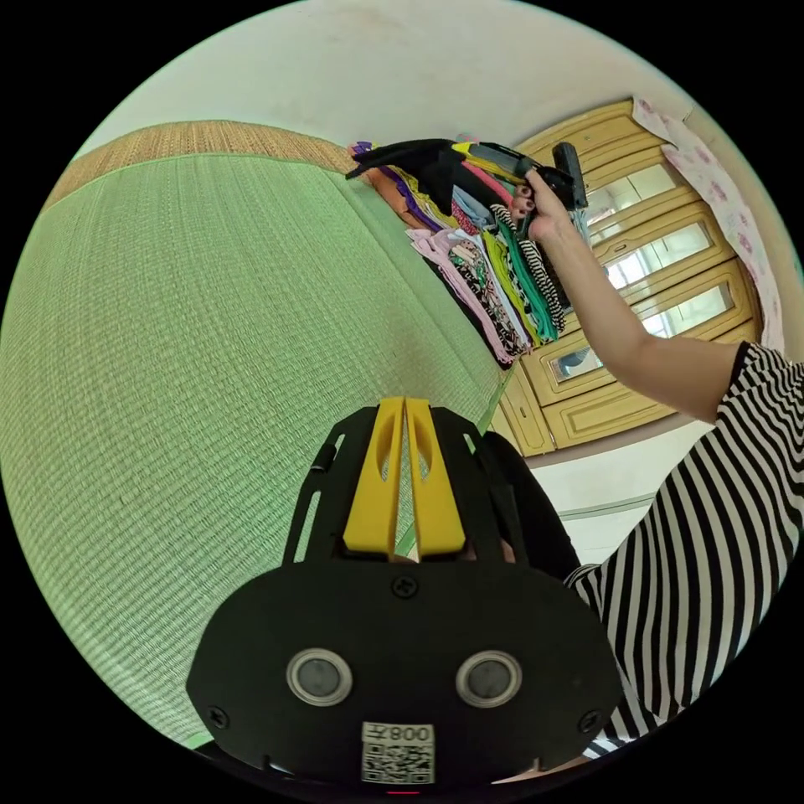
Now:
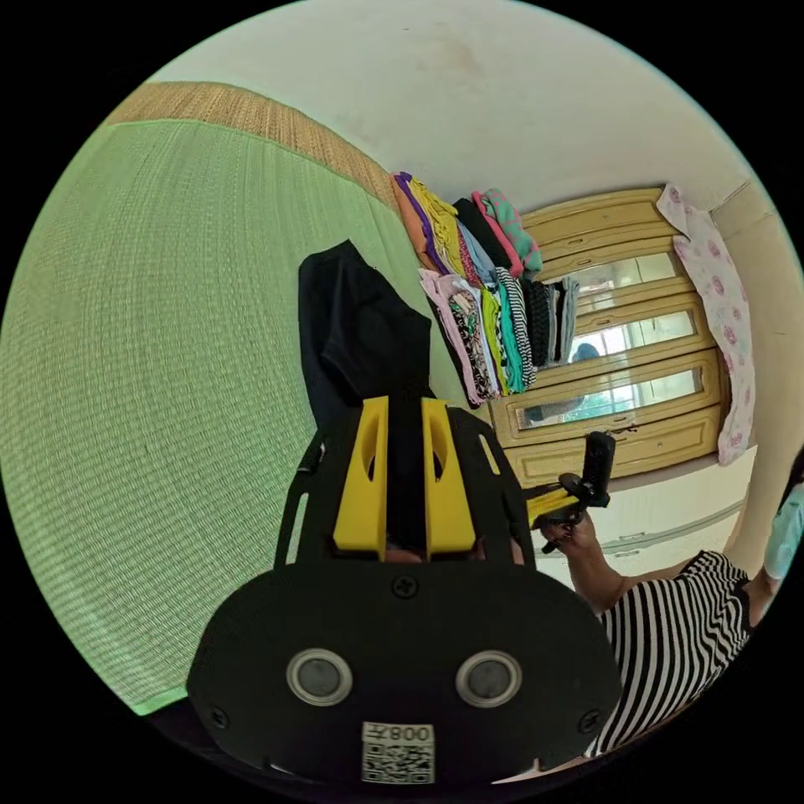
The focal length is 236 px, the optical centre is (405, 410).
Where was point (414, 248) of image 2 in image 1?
[394, 210]
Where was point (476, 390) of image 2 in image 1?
[503, 348]
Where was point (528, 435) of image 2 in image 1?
[567, 387]
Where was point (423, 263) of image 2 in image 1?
[409, 224]
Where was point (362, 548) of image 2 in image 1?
on the gripper
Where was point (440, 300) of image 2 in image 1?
[438, 257]
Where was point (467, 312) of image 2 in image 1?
[473, 263]
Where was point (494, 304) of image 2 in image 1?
[500, 246]
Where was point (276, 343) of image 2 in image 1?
[240, 347]
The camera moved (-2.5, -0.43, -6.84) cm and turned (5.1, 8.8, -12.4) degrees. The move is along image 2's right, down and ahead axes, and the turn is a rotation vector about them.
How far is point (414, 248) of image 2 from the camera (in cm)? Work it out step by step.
In image 1: (394, 210)
Lens distortion: too large to triangulate
Estimated depth ≈ 64.0 cm
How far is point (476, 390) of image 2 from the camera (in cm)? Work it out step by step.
In image 1: (503, 348)
Lens distortion: small
With the camera's turn undone = (503, 348) rotated by (-5.1, -8.8, 12.4) degrees = (470, 390)
Parallax in x = 470 - 476 = -6 px, too small to triangulate
Estimated depth ≈ 71.1 cm
